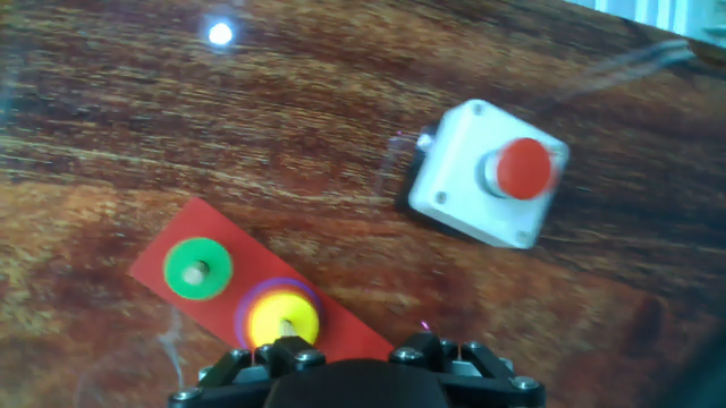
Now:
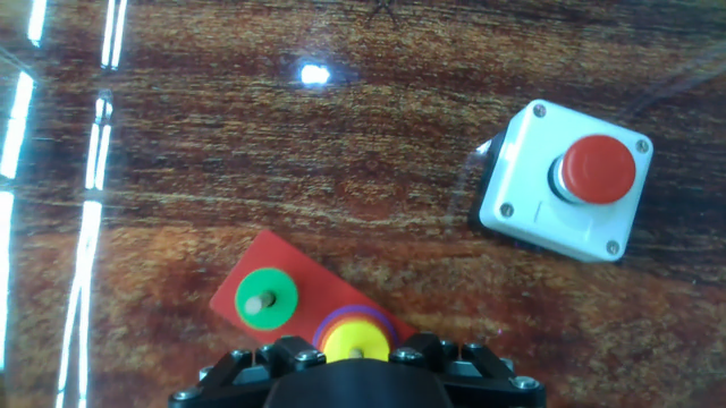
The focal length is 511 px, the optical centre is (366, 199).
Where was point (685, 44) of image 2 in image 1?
[591, 62]
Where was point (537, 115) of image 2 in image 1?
[474, 112]
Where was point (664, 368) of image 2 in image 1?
[542, 341]
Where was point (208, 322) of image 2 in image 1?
[124, 289]
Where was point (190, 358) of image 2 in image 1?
[102, 326]
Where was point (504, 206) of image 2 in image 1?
[439, 194]
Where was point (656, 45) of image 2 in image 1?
[569, 60]
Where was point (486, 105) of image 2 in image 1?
[420, 96]
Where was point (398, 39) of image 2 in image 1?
[347, 18]
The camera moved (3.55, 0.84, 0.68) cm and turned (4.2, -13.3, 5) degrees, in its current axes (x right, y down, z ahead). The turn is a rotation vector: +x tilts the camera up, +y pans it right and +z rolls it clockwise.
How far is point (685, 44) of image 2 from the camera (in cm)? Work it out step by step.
Match in image 1: (591, 62)
Lens distortion: small
Without the rotation = (591, 62) rotated by (-4.2, 13.3, -5) degrees = (731, 58)
Disparity in x = 731 - 685 = 46 px
Pixels from centre = 731 - 366 = 365 px
Depth = (focal length * move right - pixels from centre * move ahead) / disparity = (511 * 3.55 - 365 * 0.68) / 46 = (1814.05 - 248.2) / 46 = 1565.85 / 46 = 34.0 cm
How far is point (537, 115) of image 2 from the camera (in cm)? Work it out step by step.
Match in image 1: (474, 112)
Lens distortion: small
Without the rotation = (474, 112) rotated by (-4.2, 13.3, -5) degrees = (597, 130)
Disparity in x = 597 - 537 = 60 px
Pixels from centre = 597 - 366 = 231 px
Depth = (focal length * move right - pixels from centre * move ahead) / disparity = (511 * 3.55 - 231 * 0.68) / 60 = (1814.05 - 157.08) / 60 = 1656.97 / 60 = 27.6 cm
